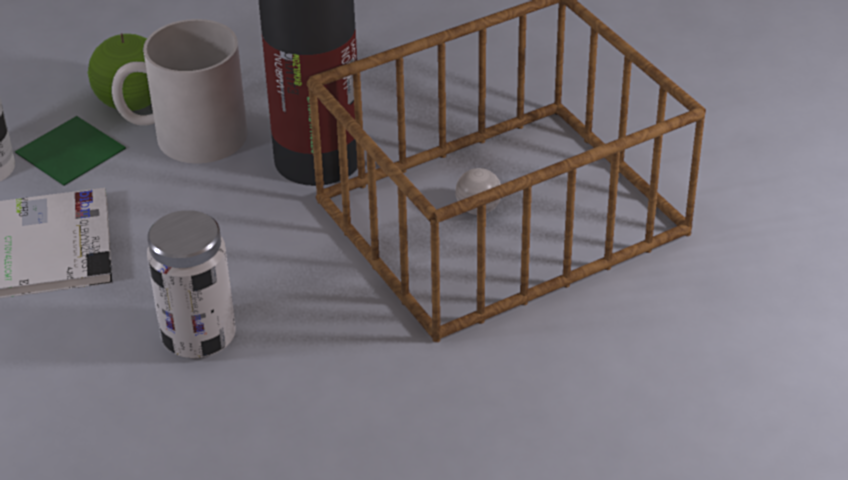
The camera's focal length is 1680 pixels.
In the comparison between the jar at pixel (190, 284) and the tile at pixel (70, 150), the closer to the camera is the jar.
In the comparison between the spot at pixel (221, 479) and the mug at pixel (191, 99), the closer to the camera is the spot at pixel (221, 479).
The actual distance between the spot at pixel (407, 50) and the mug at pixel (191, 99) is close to 0.22 metres.
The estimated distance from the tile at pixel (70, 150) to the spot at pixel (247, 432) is 0.43 metres.
